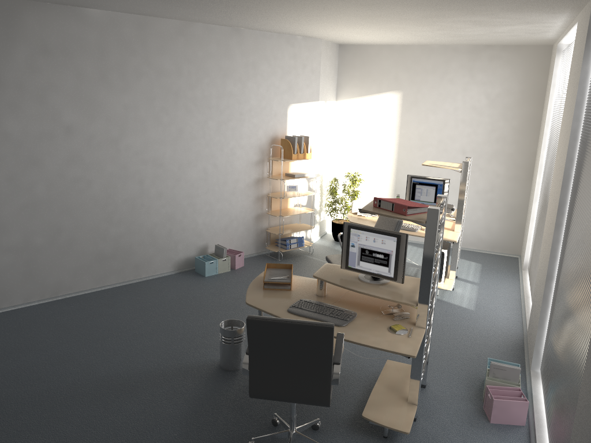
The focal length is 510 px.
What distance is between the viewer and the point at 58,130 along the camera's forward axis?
517cm

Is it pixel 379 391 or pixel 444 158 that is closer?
pixel 379 391

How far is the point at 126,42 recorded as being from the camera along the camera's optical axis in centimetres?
543

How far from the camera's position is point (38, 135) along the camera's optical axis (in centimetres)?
506

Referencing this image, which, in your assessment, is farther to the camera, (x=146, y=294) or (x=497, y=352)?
(x=146, y=294)

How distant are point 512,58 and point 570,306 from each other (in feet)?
16.1

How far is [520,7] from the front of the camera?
4136mm

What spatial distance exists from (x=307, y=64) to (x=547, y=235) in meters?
4.07

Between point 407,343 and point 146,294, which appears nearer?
point 407,343

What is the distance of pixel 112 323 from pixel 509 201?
5657 mm

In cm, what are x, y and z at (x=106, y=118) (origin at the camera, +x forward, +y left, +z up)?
(546, 202, 110)

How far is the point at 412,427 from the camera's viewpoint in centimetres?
360

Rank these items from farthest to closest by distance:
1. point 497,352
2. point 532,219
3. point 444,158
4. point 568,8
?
1. point 444,158
2. point 532,219
3. point 497,352
4. point 568,8

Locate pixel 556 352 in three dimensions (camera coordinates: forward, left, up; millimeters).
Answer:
(3580, -1823, -918)

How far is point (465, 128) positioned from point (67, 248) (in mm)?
5580

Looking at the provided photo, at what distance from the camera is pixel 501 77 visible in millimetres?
7177

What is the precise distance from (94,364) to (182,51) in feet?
11.6

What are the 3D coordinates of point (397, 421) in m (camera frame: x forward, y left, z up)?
(3.44, -0.69, -1.35)

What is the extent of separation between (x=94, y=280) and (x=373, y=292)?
3.51 metres

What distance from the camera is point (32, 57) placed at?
488 cm

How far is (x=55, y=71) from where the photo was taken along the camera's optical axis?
5037 mm

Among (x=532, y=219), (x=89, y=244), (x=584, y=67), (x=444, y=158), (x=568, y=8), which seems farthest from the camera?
(x=444, y=158)

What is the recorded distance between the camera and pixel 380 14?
189 inches
